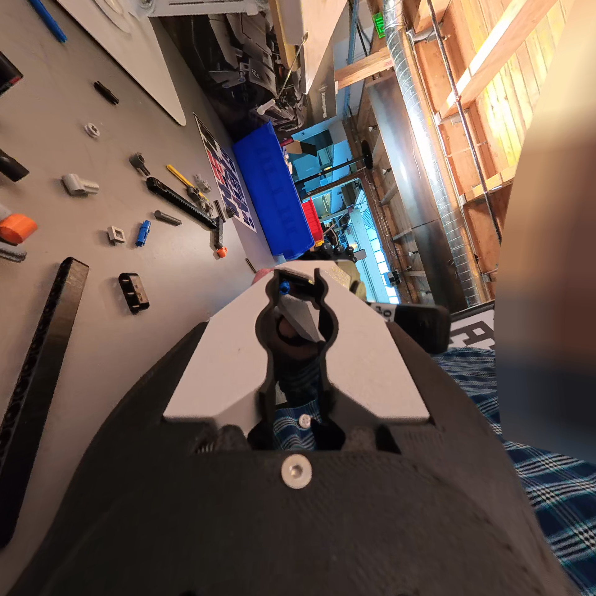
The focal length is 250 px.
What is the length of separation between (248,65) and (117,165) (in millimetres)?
446

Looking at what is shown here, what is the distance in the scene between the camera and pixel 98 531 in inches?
1.64

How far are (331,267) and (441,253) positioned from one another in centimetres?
450.5

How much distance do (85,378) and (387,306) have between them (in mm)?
242

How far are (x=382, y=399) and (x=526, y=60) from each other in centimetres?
433.2

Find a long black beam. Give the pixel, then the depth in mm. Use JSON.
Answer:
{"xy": [38, 371], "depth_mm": 90}

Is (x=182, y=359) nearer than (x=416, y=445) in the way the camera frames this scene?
No

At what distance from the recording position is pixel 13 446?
7.8 centimetres

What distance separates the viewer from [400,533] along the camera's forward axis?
0.041m

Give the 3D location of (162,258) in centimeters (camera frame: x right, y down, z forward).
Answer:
(-10.4, -3.1, 19.2)

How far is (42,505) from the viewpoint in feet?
0.277

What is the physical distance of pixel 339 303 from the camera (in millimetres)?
104

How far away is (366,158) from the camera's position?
12.204 ft

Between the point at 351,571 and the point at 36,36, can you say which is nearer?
the point at 351,571

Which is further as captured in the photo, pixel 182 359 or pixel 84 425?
pixel 84 425

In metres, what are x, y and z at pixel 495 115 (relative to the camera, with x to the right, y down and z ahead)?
(2.558, -2.357, 3.237)

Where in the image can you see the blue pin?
(283,287)

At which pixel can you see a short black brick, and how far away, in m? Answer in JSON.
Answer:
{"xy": [133, 293], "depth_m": 0.145}

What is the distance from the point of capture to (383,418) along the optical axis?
0.062 m

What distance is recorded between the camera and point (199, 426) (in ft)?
0.199
